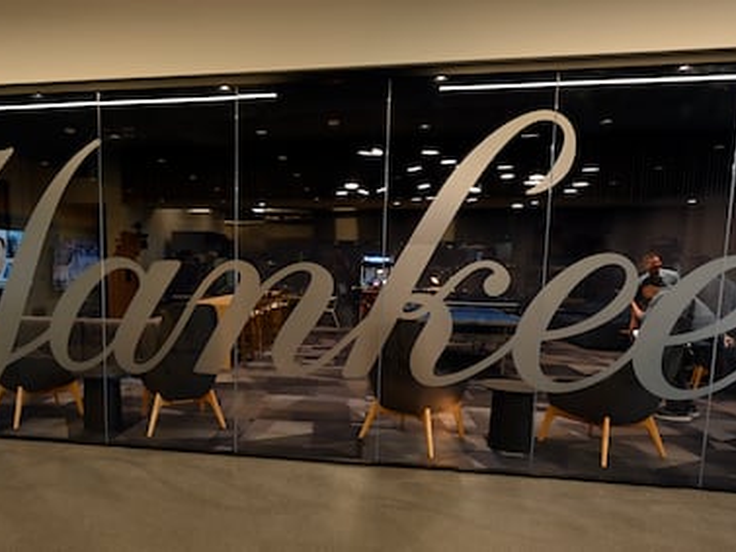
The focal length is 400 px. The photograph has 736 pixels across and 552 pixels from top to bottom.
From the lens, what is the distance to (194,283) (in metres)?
3.38

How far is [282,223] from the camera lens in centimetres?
344

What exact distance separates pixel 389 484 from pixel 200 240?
2.46m

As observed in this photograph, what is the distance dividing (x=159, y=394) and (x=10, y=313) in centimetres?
143

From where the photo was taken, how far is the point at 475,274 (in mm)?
3171

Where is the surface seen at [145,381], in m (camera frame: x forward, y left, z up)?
(3.49, 1.91, -0.91)

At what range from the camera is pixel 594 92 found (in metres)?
2.90

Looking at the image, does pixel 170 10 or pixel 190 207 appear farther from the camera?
pixel 190 207

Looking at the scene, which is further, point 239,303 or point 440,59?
point 239,303

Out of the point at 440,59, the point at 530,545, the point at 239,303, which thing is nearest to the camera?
the point at 530,545

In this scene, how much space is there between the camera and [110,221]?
346 centimetres

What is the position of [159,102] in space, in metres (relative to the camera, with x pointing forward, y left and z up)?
(3.26, 1.67, 1.39)

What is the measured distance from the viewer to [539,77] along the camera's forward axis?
2.87m

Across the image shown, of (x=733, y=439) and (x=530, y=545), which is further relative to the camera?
(x=733, y=439)

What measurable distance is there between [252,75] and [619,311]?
10.7 feet

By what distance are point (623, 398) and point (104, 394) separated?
4.20 m

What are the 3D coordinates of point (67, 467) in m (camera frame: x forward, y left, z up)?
(3.01, 2.21, -1.41)

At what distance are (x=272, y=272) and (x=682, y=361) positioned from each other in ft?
10.6

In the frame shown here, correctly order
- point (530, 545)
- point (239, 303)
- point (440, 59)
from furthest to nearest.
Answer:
point (239, 303) → point (440, 59) → point (530, 545)

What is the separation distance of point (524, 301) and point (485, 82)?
1.67 m

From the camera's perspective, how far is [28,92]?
3217mm

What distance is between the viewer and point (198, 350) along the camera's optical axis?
345 cm

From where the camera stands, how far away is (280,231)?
3424 millimetres
